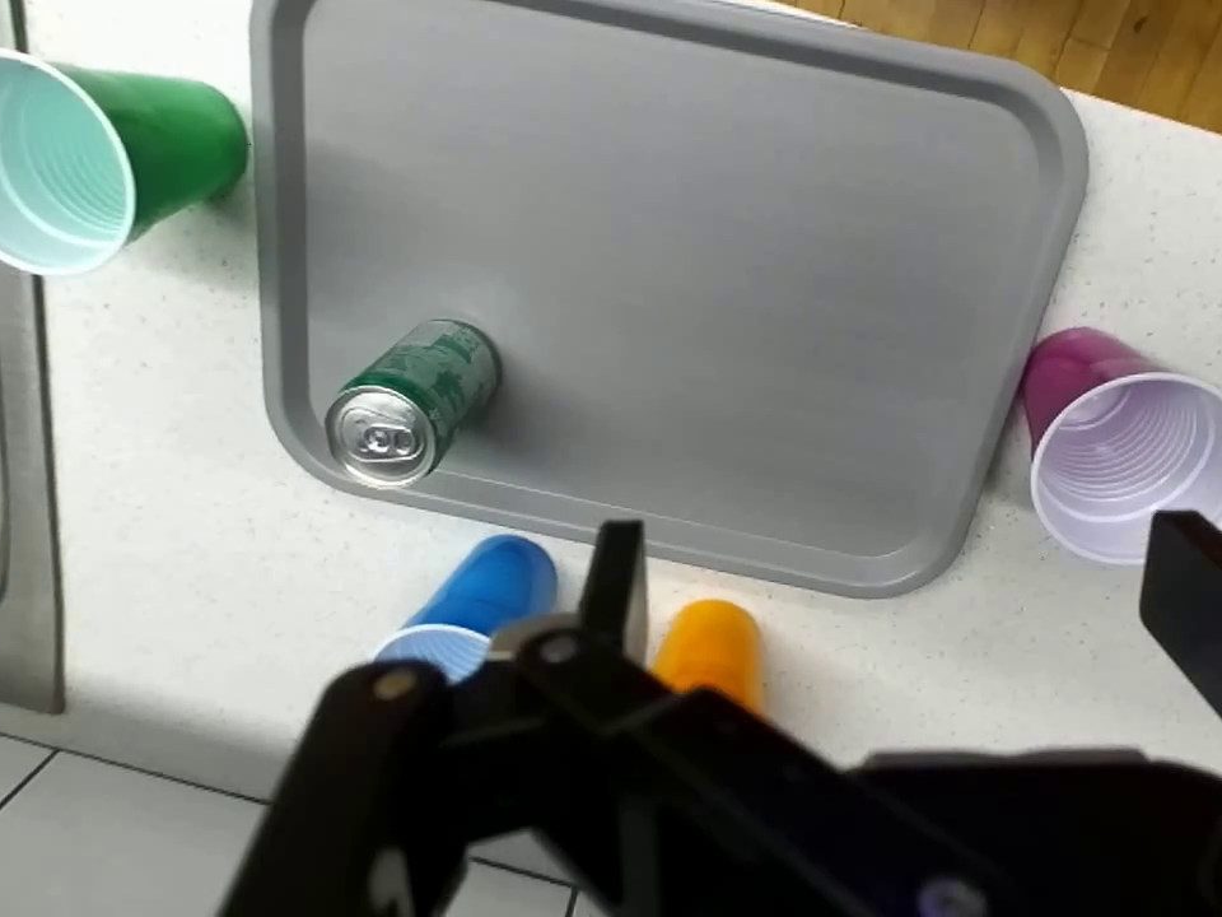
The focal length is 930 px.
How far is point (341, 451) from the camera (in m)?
0.45
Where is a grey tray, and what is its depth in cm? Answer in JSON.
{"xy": [676, 280], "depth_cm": 50.1}
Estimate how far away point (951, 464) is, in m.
0.53
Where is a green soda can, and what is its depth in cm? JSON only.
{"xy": [425, 395], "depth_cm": 43.9}
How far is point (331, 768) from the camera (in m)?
0.09
